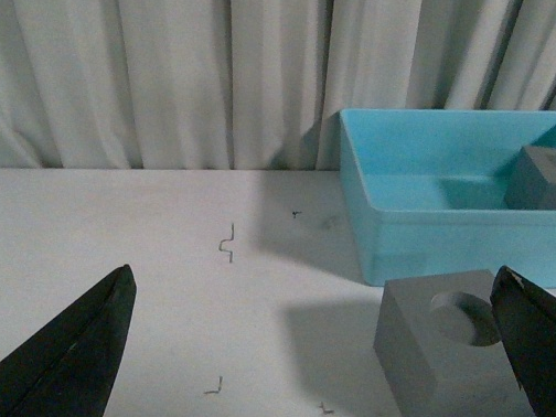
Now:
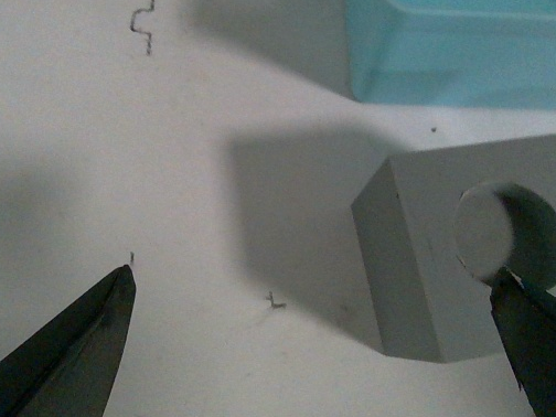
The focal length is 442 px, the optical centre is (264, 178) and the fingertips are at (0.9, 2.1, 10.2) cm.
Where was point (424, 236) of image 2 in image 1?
[415, 320]
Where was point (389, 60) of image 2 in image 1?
[382, 246]
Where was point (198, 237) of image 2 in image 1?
[267, 367]
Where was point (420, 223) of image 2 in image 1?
[410, 311]
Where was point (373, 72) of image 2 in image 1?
[374, 257]
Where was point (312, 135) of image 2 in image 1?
[340, 303]
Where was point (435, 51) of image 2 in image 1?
[407, 237]
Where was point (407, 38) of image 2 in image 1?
[389, 229]
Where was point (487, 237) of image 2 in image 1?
[457, 328]
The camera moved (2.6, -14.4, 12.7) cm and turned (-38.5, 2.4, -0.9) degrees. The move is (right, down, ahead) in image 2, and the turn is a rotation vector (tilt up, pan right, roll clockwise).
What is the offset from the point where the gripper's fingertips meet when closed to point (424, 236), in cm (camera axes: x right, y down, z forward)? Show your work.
In image 1: (415, 320)
Lens distortion: small
With the camera's turn undone = (415, 320) rotated by (38.5, -2.4, 0.9) degrees = (396, 14)
Shift in y = 14 − 236 = -222 px
Pixels from centre = 14 − 178 = -164 px
Depth = (focal length × move down − pixels from centre × move ahead) ÷ shift = (442 × (-14.4) − (-164) × 12.7) ÷ (-222) = (-6364.8 − (-2082.8)) ÷ (-222) = -4282 ÷ (-222) = 19.3 cm
Right of the camera = (x − centre x) × depth ÷ focal length = (424 − 264) × 19.3 ÷ 442 = 7.0 cm
Down from the camera = (y − centre y) × depth ÷ focal length = (236 − 178) × 19.3 ÷ 442 = 2.5 cm
Offset = (right, down, depth) − fingertips = (7.0, 2.5, 19.3) − (0.9, 2.1, 10.2) = (6.1, 0.4, 9.1) cm
Would closing now pinch that exact spot? no
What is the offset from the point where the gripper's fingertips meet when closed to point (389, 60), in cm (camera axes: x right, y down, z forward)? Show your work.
In image 1: (382, 246)
Lens distortion: small
With the camera's turn undone = (382, 246) rotated by (38.5, -2.4, 0.9) degrees = (378, -72)
Shift in y = -72 − 60 = -132 px
Pixels from centre = -72 − 178 = -250 px
Depth = (focal length × move down − pixels from centre × move ahead) ÷ shift = (442 × (-14.4) − (-250) × 12.7) ÷ (-132) = (-6364.8 − (-3175)) ÷ (-132) = -3189.8 ÷ (-132) = 24.2 cm
Right of the camera = (x − centre x) × depth ÷ focal length = (389 − 264) × 24.2 ÷ 442 = 6.8 cm
Down from the camera = (y − centre y) × depth ÷ focal length = (60 − 178) × 24.2 ÷ 442 = -6.5 cm
Offset = (right, down, depth) − fingertips = (6.8, -6.5, 24.2) − (0.9, 2.1, 10.2) = (5.9, -8.6, 14.0) cm
Would closing now pinch that exact spot? no
